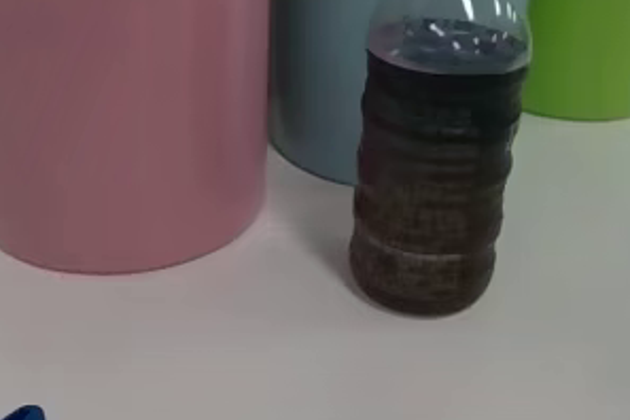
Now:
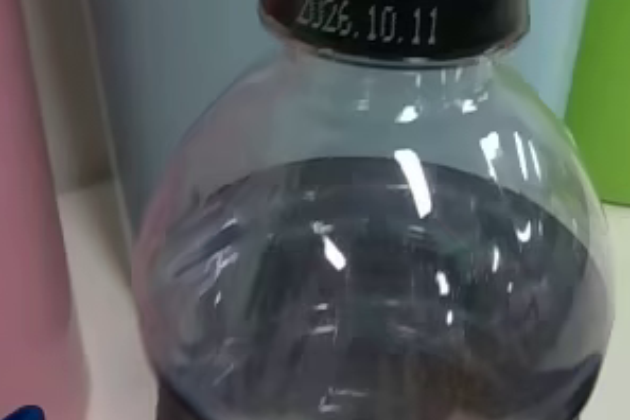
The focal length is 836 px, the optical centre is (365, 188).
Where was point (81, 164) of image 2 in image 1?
hidden
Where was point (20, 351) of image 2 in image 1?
[258, 131]
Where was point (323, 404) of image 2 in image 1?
[442, 62]
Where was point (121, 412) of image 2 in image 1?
[282, 194]
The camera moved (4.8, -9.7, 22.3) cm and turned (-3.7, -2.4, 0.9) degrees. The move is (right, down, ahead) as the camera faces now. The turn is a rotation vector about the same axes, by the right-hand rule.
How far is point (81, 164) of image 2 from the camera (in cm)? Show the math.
Match in image 1: hidden, so can't triangulate
Estimated depth ≈ 36.3 cm
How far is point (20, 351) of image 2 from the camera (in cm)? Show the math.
Match in image 1: (258, 131)
Lens distortion: small
Without the rotation = (258, 131) rotated by (3.7, 2.4, -0.9) degrees = (292, 78)
Parallax in y = 78 - 351 = -273 px
Pixels from centre = 78 - 188 = -110 px
Depth = (focal length * move down - pixels from centre * move ahead) / parallax = (836 * (-9.7) - (-110) * 22.3) / (-273) = (-8109.2 - (-2453)) / (-273) = -5656.2 / (-273) = 20.7 cm
